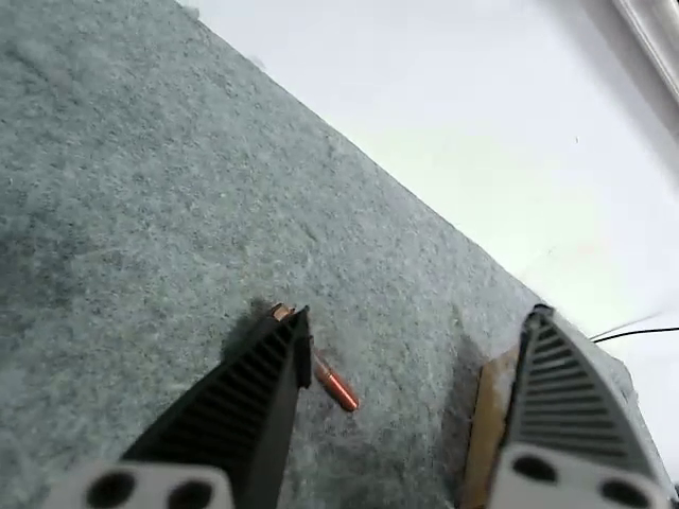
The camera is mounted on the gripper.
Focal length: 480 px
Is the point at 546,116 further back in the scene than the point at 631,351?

No.

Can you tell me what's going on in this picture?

A gripper with two black ridged fingers is open over a grey fuzzy surface, with a thin copper-coloured rod by the left finger and a light brown object by the right one.

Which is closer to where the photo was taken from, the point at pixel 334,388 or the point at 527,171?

The point at pixel 334,388.

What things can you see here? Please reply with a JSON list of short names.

["black ridged gripper fingers", "copper-coloured rod", "grey fuzzy surface", "light brown object", "white surface", "thin black cable"]

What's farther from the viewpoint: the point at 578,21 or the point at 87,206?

The point at 578,21.

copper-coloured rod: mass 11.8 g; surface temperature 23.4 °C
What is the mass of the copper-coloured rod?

The copper-coloured rod has a mass of 11.8 g.

